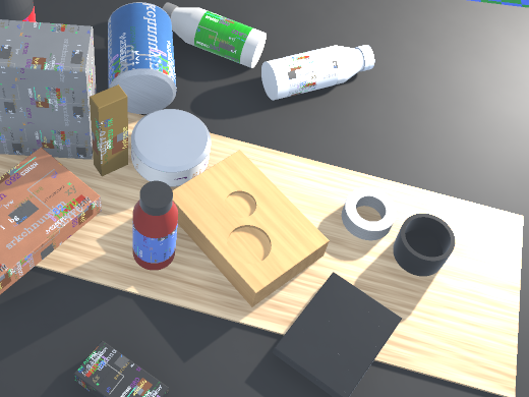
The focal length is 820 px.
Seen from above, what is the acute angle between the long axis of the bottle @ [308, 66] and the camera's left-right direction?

23°

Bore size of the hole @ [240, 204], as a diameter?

0.03 metres

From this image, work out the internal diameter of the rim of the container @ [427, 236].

0.05 metres

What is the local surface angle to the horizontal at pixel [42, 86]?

90°

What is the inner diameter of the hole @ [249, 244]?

0.04 metres

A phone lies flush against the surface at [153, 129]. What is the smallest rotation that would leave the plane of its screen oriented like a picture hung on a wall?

90°

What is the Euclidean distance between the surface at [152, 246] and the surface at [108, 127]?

0.13 metres

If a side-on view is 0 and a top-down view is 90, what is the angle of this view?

55°

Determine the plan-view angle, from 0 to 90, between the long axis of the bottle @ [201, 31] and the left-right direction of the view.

22°

